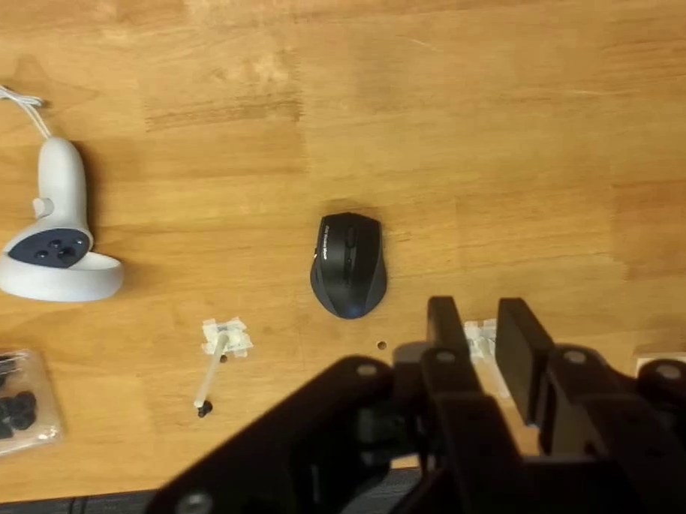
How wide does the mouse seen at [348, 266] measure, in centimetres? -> 6.6 centimetres
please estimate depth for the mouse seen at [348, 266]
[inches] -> 19.0 inches
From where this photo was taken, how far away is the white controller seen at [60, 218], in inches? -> 18.0 inches
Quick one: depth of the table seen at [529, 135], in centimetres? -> 48.3 centimetres
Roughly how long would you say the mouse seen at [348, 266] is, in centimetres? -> 10.1 centimetres
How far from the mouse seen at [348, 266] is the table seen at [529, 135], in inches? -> 7.7 inches
